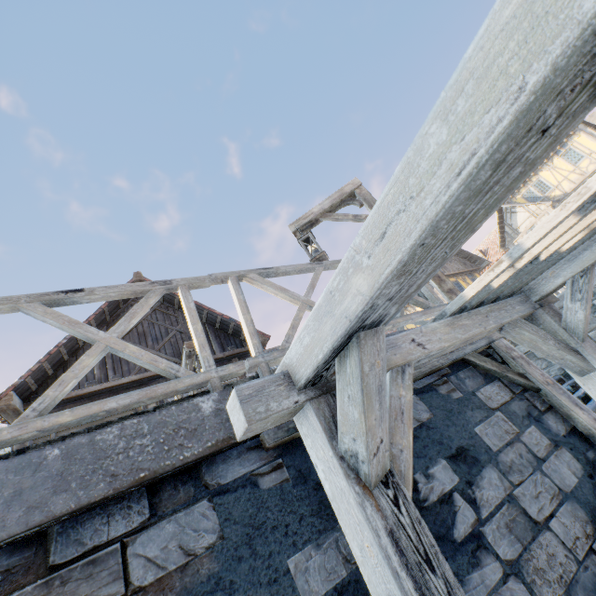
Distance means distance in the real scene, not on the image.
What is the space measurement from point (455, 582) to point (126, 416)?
6.49ft

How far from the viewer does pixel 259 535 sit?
178cm

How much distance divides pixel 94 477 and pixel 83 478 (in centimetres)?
5

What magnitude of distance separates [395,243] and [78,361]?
7.25 feet

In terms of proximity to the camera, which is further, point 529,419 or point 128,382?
point 128,382

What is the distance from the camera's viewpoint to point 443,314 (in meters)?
2.33

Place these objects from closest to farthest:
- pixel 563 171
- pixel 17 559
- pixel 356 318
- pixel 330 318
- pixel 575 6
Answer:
pixel 575 6
pixel 356 318
pixel 330 318
pixel 17 559
pixel 563 171

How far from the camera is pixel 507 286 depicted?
2416mm

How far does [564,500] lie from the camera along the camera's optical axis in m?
2.44

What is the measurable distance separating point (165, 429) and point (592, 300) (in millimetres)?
8428

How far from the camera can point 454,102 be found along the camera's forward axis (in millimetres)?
670

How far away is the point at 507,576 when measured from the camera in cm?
193

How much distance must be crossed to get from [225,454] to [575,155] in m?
30.1

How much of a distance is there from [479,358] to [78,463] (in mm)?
3748

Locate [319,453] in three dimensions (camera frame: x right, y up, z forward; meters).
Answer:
(0.11, -0.77, 1.49)

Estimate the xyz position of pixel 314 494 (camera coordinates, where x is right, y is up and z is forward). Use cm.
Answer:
(11, -133, 203)

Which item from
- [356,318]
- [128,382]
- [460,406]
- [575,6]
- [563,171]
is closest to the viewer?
[575,6]

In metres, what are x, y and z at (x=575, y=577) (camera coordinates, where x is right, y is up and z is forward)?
(1.89, -1.90, 2.03)

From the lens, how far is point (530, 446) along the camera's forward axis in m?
2.76

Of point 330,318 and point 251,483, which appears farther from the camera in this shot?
point 251,483

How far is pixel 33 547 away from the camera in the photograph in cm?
153

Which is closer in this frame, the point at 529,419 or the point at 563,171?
the point at 529,419

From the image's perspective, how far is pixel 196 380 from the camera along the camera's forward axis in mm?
2191
